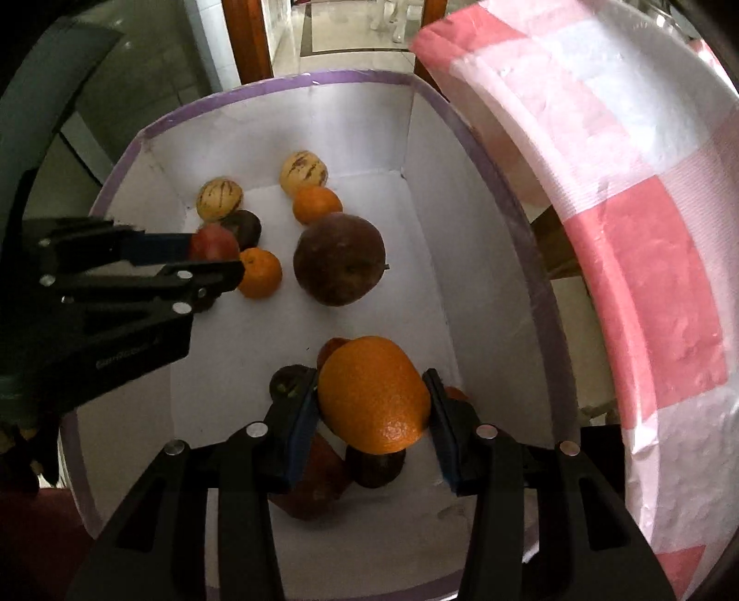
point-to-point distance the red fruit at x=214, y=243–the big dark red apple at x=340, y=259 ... 0.074m
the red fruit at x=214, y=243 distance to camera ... 0.136m
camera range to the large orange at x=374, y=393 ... 0.089m
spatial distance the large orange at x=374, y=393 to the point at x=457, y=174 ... 0.142m
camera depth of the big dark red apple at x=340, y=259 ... 0.167m
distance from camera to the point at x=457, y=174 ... 0.159m
